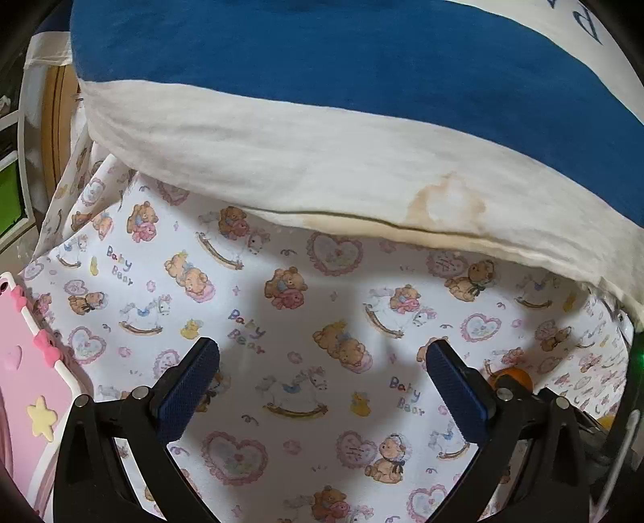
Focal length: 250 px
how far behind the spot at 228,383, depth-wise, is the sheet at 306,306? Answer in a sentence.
The front-to-back separation from the spot at 228,383 back to the sheet at 306,306 is 4.6 centimetres.

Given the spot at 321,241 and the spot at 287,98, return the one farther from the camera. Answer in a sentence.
Of the spot at 321,241 and the spot at 287,98, the one sitting further away is the spot at 321,241.

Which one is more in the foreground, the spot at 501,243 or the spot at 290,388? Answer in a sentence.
Out of the spot at 501,243 and the spot at 290,388, closest to the camera is the spot at 501,243.

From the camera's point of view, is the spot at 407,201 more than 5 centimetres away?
Yes.

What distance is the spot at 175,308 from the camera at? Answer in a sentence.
The camera sees the spot at 175,308 at a depth of 16.8 centimetres.

